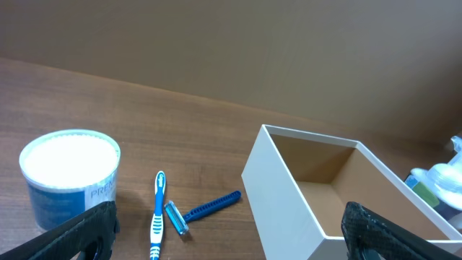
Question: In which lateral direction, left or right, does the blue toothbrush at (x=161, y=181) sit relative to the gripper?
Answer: left

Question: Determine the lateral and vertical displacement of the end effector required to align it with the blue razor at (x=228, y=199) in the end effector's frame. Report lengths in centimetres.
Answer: left by 0.5 centimeters and down by 15.6 centimeters

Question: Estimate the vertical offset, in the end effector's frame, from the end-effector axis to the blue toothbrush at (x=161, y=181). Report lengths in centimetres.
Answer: down by 13.0 centimeters

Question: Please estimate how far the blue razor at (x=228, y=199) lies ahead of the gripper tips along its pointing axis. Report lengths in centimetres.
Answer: ~17.8 centimeters

